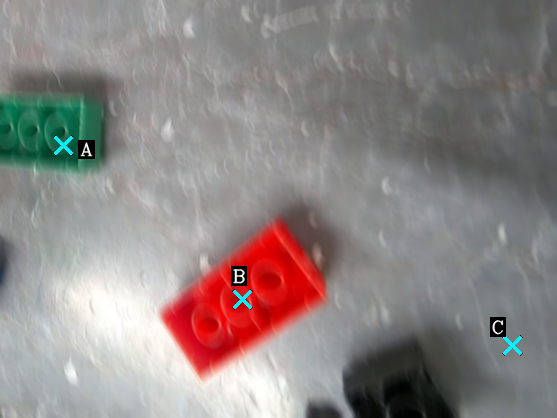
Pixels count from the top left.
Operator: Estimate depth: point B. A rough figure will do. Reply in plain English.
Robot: Roughly 8 inches from the viewpoint.
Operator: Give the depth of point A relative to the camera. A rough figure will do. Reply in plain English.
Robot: Point A sits about 8 inches away.
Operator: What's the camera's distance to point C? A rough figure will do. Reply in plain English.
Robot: Close to 8 inches.
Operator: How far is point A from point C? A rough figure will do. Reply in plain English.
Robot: Looks like 8 inches.
